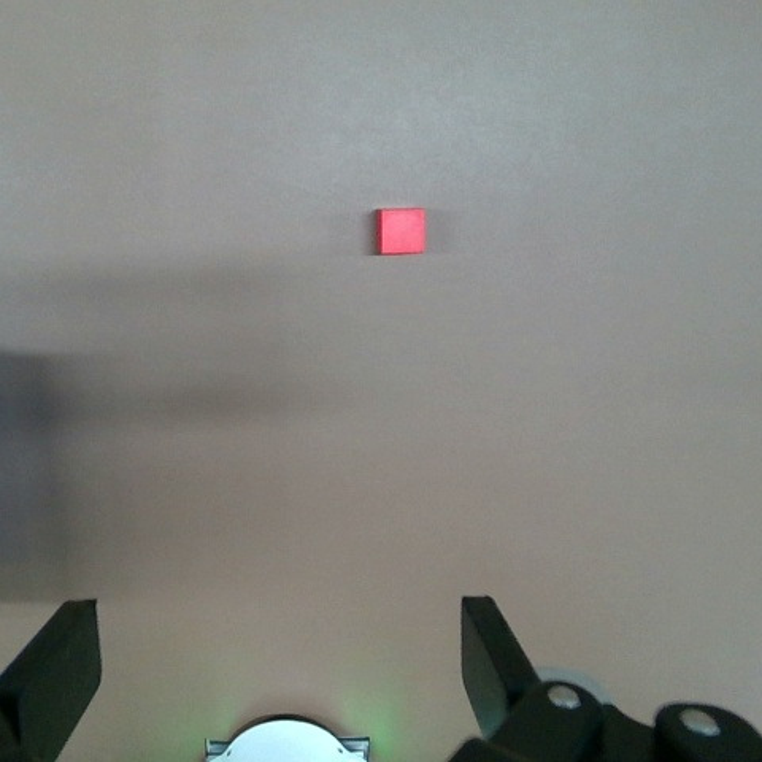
<question>You're trying to reach the red cube seen at <400, 234>. Move left or right? Return JSON.</question>
<answer>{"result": "right"}</answer>
<question>Forward gap along the gripper's pointing direction between gripper tips and the red cube seen at <400, 234>? I need it in mm. Return JSON.</question>
<answer>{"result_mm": 356}</answer>
